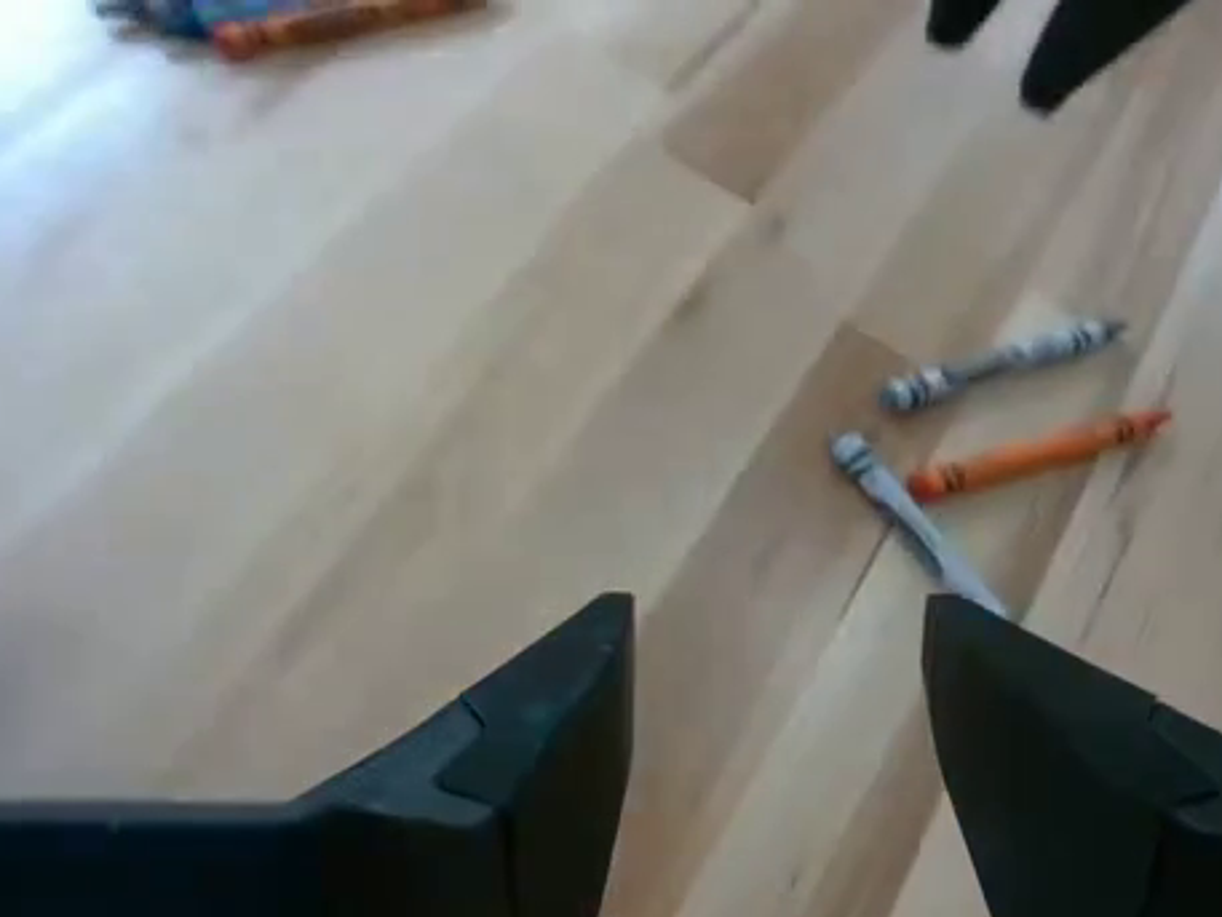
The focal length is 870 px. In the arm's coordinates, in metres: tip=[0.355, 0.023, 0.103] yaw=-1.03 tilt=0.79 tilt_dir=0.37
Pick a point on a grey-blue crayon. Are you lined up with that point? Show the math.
Grey-blue crayon: at (1060, 346)
Spot straight below the gripper: (678, 755)
Error right in the picture ≈ 0.115 m
Error up in the picture ≈ 0.124 m
Picture right, in the arm's axes = (cos(yaw), sin(yaw)) = (cos(-1.03), sin(-1.03)) = (0.515, -0.857)
Picture up, in the arm's axes = (-sin(yaw), cos(yaw)) = (0.857, 0.515)
Move = error right × picture right + error up × picture up = 0.115 × (0.515, -0.857) + 0.124 × (0.857, 0.515) = (0.165, -0.035) m
New position = tip + move = (0.355, 0.023) + (0.165, -0.035) = (0.520, -0.012) m
Length of the move = √(0.165² + (-0.035)²) = 0.169 m
Lined up (within 0.02 m)? 0.169 ≥ 0.02, so no
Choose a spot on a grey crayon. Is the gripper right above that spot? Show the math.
Grey crayon: at (851, 453)
Spot straight below the gripper: (678, 755)
Error right in the picture ≈ 0.046 m
Error up in the picture ≈ 0.082 m
Picture right, in the arm's axes = (cos(yaw), sin(yaw)) = (cos(-1.03), sin(-1.03)) = (0.515, -0.857)
Picture up, in the arm's axes = (-sin(yaw), cos(yaw)) = (0.857, 0.515)
Move = error right × picture right + error up × picture up = 0.046 × (0.515, -0.857) + 0.082 × (0.857, 0.515) = (0.094, 0.003) m
New position = tip + move = (0.355, 0.023) + (0.094, 0.003) = (0.449, 0.026) m
Length of the move = √(0.094² + 0.003²) = 0.094 m
Lined up (within 0.02 m)? 0.094 ≥ 0.02, so no
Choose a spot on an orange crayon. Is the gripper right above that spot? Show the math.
Orange crayon: at (1022, 458)
Spot straight below the gripper: (678, 755)
Error right in the picture ≈ 0.099 m
Error up in the picture ≈ 0.085 m
Picture right, in the arm's axes = (cos(yaw), sin(yaw)) = (cos(-1.03), sin(-1.03)) = (0.515, -0.857)
Picture up, in the arm's axes = (-sin(yaw), cos(yaw)) = (0.857, 0.515)
Move = error right × picture right + error up × picture up = 0.099 × (0.515, -0.857) + 0.085 × (0.857, 0.515) = (0.124, -0.041) m
New position = tip + move = (0.355, 0.023) + (0.124, -0.041) = (0.479, -0.018) m
Length of the move = √(0.124² + (-0.041)²) = 0.131 m
Lined up (within 0.02 m)? 0.131 ≥ 0.02, so no
